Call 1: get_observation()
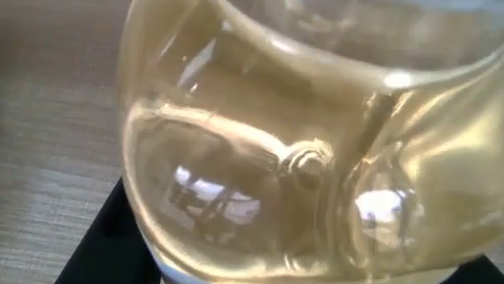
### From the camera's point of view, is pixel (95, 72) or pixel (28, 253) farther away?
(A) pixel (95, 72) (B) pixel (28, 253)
A

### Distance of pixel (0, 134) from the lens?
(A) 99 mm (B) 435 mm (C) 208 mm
C

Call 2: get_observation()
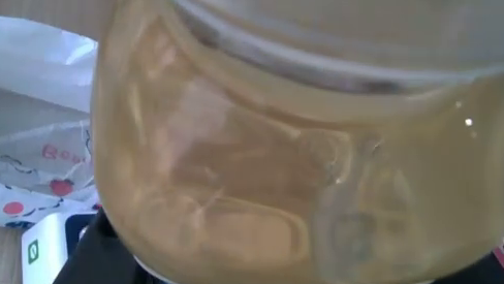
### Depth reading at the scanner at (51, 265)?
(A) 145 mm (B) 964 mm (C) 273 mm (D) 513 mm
C

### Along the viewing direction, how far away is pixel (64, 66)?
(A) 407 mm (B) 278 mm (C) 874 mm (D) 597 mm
A

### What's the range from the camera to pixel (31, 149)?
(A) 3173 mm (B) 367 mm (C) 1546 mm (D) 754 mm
B

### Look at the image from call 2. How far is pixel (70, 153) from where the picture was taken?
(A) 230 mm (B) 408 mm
B

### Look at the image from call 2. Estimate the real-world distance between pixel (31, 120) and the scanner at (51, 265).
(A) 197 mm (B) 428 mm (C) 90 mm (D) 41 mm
A

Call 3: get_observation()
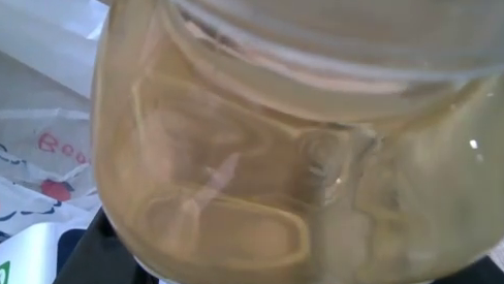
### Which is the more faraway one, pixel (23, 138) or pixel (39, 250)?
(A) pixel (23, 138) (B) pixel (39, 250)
A

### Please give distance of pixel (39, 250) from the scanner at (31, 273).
14 mm

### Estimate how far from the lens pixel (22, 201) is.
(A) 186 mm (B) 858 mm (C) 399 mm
A

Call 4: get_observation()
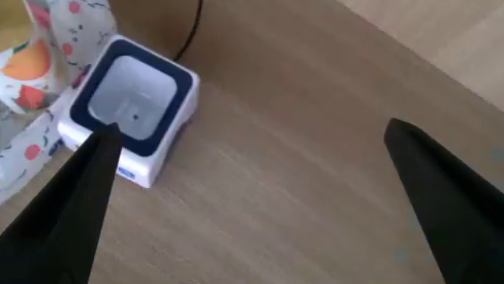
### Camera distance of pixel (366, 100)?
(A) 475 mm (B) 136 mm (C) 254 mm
A

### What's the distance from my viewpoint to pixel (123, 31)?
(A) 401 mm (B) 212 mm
A

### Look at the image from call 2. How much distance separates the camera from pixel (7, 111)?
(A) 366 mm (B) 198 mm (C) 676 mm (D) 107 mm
A

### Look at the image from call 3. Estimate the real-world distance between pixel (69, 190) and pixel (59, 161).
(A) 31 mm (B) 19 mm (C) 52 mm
A

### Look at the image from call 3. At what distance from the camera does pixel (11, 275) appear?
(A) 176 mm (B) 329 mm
A

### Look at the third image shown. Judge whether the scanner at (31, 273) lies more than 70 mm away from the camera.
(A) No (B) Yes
B

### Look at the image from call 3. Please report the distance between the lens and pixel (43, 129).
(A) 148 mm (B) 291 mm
B

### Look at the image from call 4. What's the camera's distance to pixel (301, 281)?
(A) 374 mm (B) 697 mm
A

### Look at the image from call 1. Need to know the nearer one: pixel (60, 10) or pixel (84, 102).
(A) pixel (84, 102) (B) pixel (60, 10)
A

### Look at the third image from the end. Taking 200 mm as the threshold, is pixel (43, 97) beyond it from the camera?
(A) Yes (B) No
A

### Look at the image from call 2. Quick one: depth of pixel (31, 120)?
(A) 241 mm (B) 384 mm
B

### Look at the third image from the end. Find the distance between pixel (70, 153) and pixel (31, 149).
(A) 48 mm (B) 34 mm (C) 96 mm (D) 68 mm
A

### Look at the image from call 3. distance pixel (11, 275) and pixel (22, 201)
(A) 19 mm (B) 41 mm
B

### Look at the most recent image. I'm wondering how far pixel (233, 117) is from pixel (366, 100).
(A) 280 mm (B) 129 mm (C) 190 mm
C

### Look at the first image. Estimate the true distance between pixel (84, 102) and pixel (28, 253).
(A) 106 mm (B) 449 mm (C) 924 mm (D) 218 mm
A

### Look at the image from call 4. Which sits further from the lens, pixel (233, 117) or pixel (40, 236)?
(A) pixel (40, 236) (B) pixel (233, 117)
B

